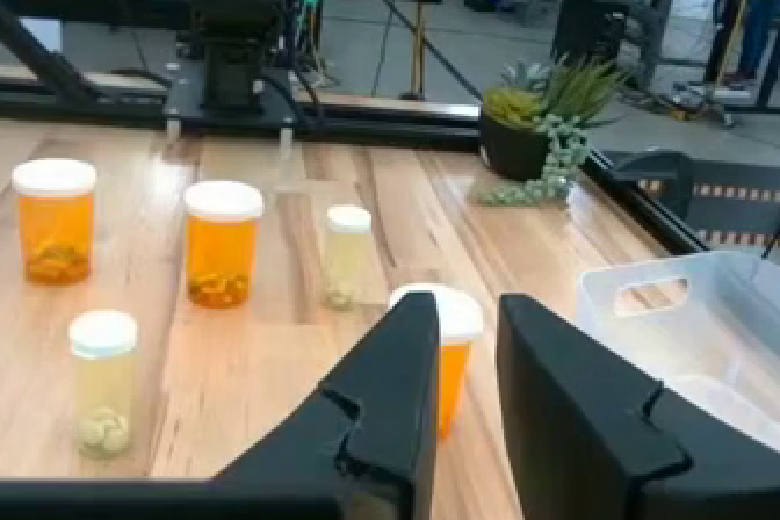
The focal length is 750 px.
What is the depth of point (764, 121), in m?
4.264
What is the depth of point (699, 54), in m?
4.539
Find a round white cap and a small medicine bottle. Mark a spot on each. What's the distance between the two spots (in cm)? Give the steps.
Round white cap: pixel (219, 200), depth: about 44.1 cm
Small medicine bottle: pixel (349, 221), depth: about 45.3 cm
Difference across the image: about 7.6 cm
Depth difference = 45.3 - 44.1 = 1.2 cm
Total distance = sqrt(difference across the image^2 + depth difference^2) = sqrt(7.6^2 + 1.2^2) = 7.7 cm
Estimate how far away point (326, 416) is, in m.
0.068
